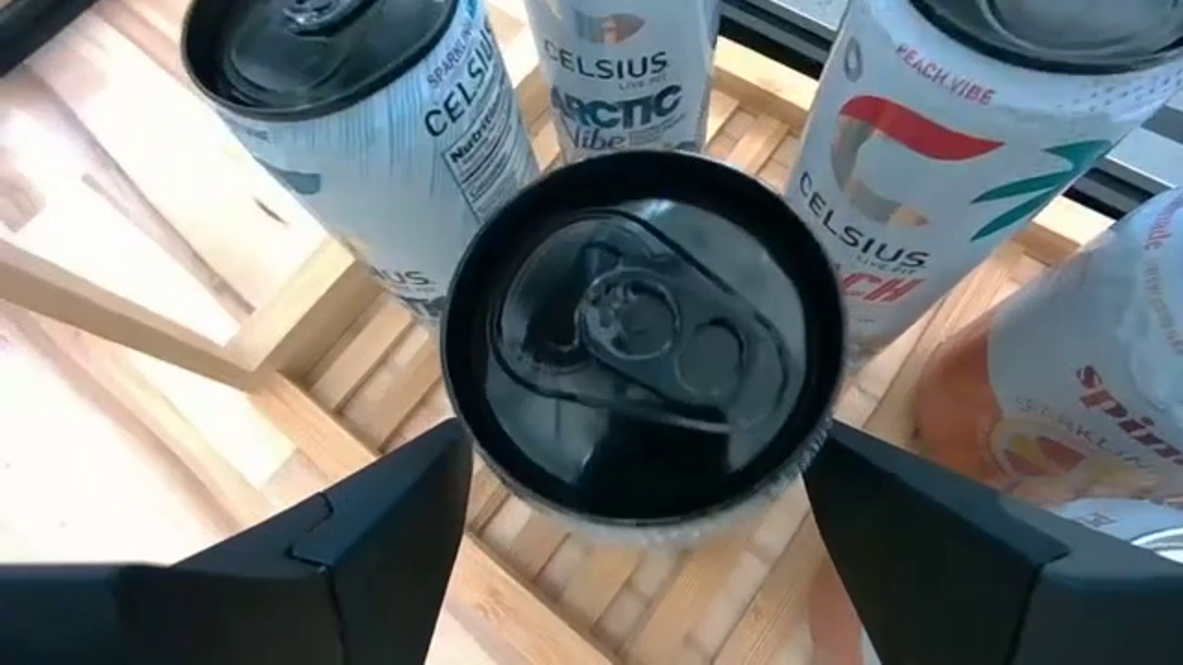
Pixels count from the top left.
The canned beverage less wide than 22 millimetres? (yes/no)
No.
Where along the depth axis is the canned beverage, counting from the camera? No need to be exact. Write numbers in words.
Eighty-four millimetres.
